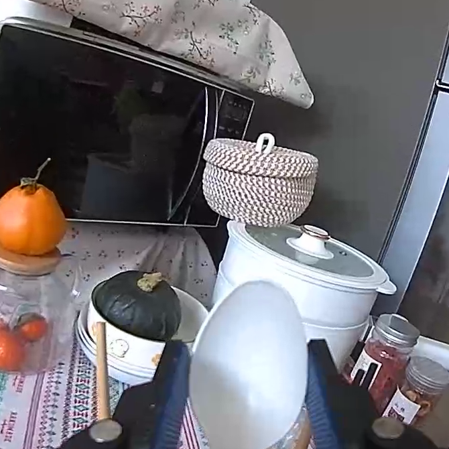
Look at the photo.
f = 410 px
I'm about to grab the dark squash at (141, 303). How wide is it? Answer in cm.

roughly 10.3 cm

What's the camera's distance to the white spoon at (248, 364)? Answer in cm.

roughly 11.7 cm

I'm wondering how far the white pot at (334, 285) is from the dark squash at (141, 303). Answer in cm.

roughly 22.1 cm

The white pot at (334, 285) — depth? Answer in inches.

roughly 18.5 in

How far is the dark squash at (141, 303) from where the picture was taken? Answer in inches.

roughly 17.4 in

